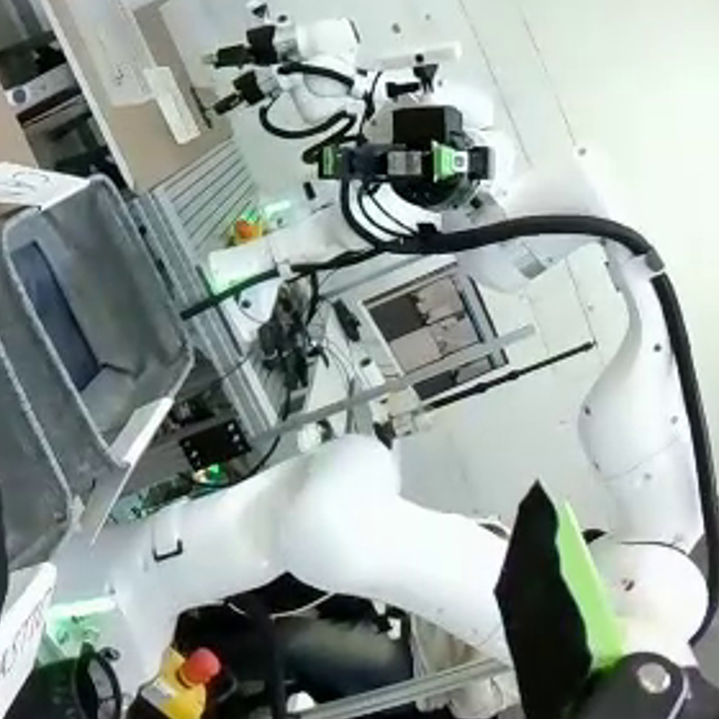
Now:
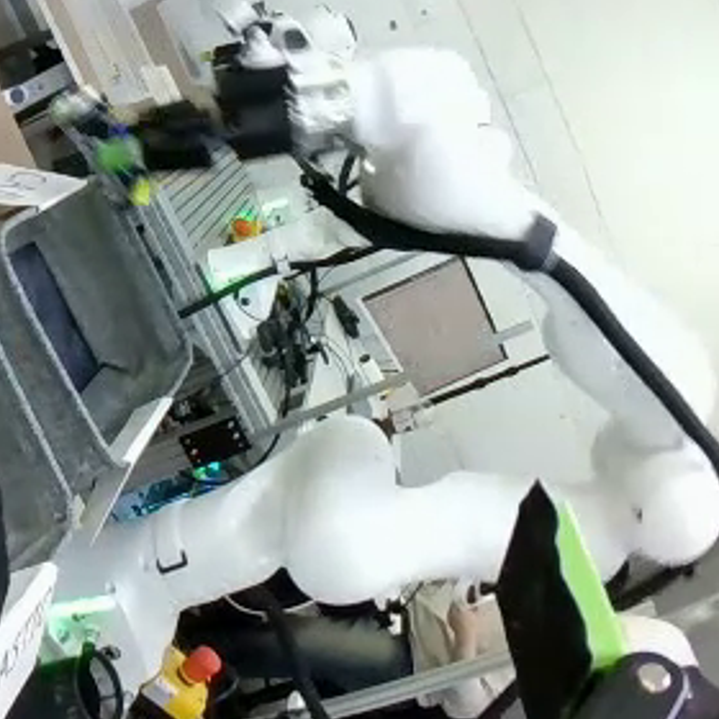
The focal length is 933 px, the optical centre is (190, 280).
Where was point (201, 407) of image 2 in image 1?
[201, 409]
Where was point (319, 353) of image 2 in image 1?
[320, 356]
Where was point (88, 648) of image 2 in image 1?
[87, 649]
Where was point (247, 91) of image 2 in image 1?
moved
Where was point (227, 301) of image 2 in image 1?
[228, 303]
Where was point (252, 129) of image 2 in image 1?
moved
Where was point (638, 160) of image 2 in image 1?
[640, 165]
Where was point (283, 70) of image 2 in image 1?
moved
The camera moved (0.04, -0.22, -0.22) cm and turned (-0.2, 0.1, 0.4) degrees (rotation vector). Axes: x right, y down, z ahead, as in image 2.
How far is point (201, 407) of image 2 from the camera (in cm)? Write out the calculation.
Match in image 1: (201, 409)
Lens distortion: small
Without the rotation = (201, 409) rotated by (0.2, -0.1, -0.4) degrees = (200, 406)
Shift in x = 200 - 201 = -1 px, too small to triangulate
Depth by eye ≈ 217.4 cm
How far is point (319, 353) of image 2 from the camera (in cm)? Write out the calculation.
Match in image 1: (320, 356)
Lens distortion: small
Without the rotation = (320, 356) rotated by (0.2, -0.1, -0.4) degrees = (319, 352)
Shift in y = 352 - 353 = -1 px, too small to triangulate
Depth by eye ≈ 237.1 cm
